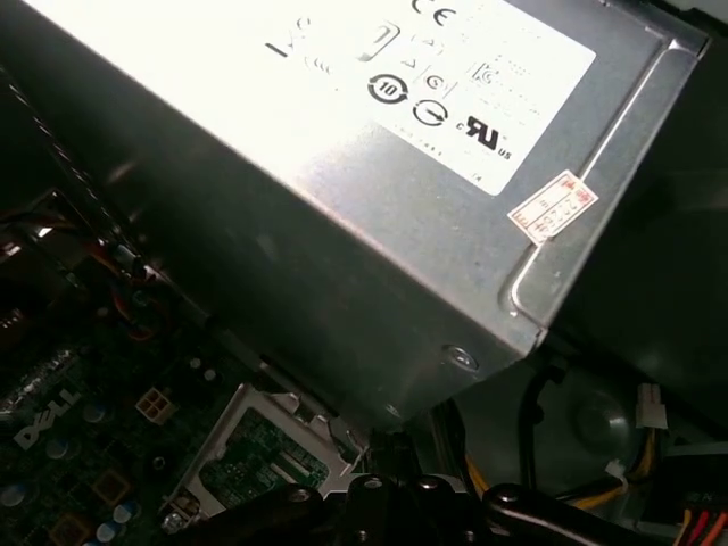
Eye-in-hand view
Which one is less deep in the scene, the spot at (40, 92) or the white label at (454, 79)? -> the white label at (454, 79)
